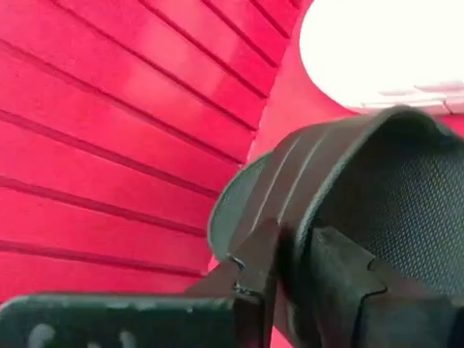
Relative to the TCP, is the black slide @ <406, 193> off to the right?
Yes.

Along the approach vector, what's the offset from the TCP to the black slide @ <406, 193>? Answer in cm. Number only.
3.1

